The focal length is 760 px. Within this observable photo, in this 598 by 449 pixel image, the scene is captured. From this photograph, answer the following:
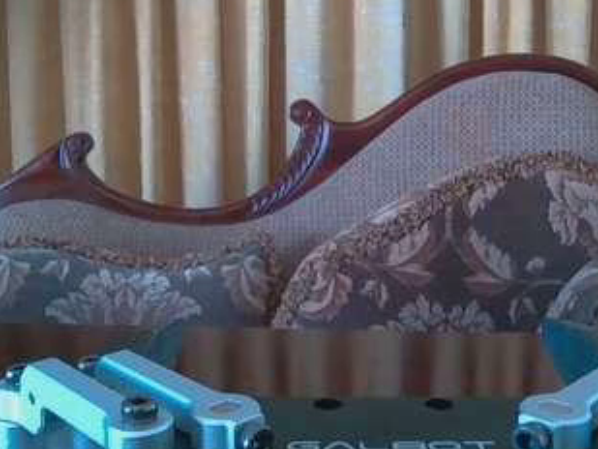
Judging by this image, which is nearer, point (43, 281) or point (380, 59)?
point (43, 281)

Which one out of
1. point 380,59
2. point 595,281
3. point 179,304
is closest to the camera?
point 595,281

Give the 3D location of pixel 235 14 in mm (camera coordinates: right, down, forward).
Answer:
(-197, -653, 2306)

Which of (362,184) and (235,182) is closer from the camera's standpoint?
(362,184)

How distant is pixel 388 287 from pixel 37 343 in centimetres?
99.6

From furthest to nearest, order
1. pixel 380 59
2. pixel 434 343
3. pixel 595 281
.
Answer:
pixel 380 59
pixel 595 281
pixel 434 343

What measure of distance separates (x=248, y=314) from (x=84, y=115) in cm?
111.6

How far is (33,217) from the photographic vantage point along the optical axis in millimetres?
1822

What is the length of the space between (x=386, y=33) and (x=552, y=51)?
52.4 cm

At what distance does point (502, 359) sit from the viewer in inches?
23.13

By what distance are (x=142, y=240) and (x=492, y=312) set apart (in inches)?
32.07

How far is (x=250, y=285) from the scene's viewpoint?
5.369 feet

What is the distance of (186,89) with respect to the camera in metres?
2.36

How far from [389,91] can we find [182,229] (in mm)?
785

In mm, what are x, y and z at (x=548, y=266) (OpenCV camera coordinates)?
(492, 80, 1484)

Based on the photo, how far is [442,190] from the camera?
5.099ft

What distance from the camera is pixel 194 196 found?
240.3 centimetres

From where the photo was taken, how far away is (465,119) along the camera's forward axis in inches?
67.76

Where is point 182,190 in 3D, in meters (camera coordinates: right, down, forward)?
(-0.373, -0.114, 2.459)

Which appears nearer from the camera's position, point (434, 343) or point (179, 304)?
point (434, 343)

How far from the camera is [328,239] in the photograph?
1.75 meters

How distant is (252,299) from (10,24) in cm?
136.1

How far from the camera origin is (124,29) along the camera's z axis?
236.5 centimetres
